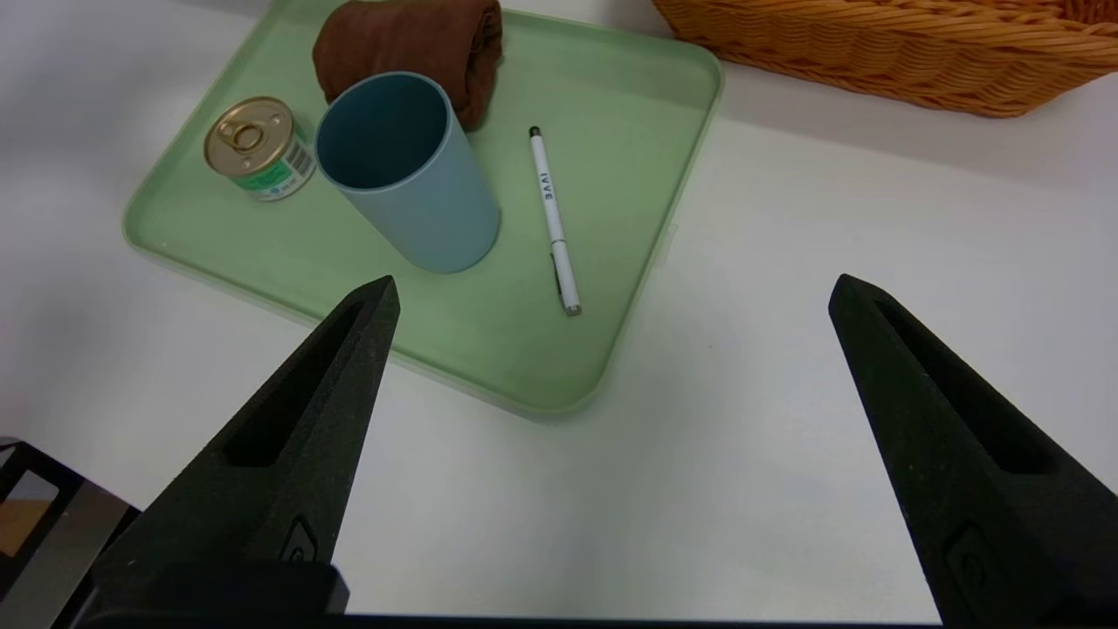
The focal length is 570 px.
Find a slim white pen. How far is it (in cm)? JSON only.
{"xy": [564, 273], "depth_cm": 33.5}
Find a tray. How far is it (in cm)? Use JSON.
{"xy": [615, 88], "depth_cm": 38.6}
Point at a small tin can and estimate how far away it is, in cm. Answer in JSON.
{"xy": [258, 154], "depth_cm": 37.7}
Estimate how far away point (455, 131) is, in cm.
27.0
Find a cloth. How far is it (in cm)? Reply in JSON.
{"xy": [432, 38], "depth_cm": 34.7}
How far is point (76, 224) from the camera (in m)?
0.433
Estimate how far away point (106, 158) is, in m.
0.452
